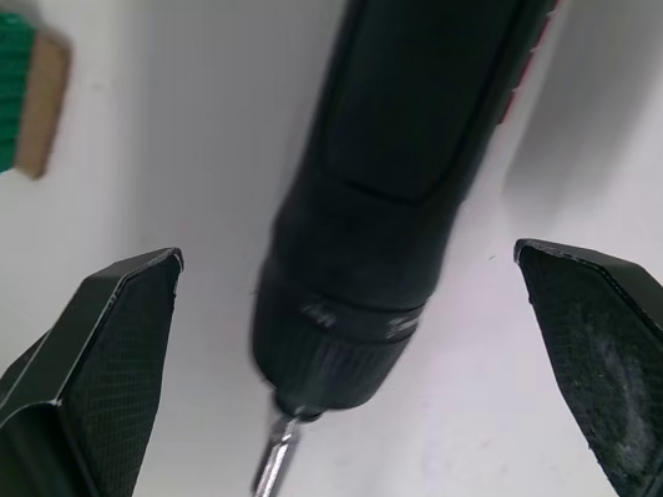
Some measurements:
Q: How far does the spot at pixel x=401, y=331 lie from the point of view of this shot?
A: It's about 0.107 meters away.
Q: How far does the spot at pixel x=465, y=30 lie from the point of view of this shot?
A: It's about 0.080 meters away.
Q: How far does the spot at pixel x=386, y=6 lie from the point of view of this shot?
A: It's about 0.082 meters away.
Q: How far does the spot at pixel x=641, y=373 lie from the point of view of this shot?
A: It's about 0.069 meters away.
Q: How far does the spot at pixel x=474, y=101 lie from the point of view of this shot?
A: It's about 0.085 meters away.
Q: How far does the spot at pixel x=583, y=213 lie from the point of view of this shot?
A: It's about 0.113 meters away.
